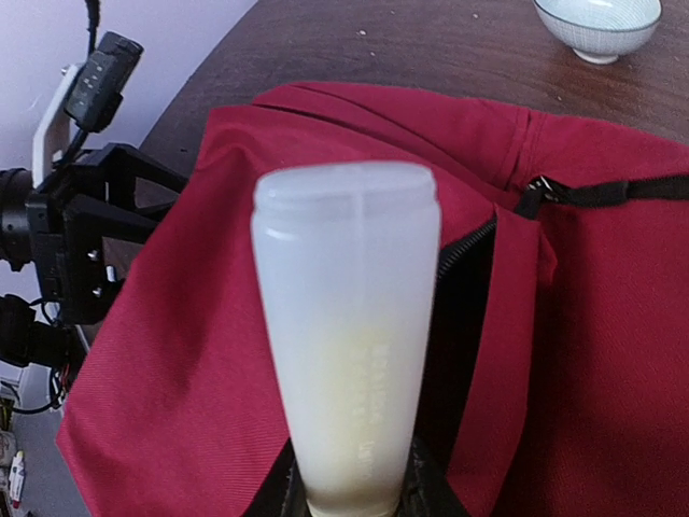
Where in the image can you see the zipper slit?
[464,281]

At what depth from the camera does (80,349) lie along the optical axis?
0.409m

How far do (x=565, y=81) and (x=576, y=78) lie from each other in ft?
0.037

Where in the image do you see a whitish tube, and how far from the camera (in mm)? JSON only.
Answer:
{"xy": [346, 324], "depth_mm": 51}

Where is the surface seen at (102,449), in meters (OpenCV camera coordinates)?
(-0.121, 0.095, 0.133)

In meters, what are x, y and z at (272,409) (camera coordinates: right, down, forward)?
(-0.028, 0.055, 0.122)

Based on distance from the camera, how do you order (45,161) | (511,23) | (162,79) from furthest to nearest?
(162,79) → (511,23) → (45,161)

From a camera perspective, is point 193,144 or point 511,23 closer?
point 511,23

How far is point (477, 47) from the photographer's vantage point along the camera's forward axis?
0.301 m

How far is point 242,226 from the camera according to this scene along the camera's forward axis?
0.525 ft

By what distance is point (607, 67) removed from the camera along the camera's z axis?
0.231m

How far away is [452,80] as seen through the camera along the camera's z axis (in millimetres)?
298

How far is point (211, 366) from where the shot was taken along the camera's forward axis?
14.0 cm

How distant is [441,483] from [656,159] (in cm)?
16.1

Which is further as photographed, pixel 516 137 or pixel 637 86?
pixel 637 86

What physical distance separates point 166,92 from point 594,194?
71.9 centimetres

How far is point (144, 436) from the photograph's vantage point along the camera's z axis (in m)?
0.133

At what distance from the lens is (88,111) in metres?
0.148

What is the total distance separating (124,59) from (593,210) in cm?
24.2
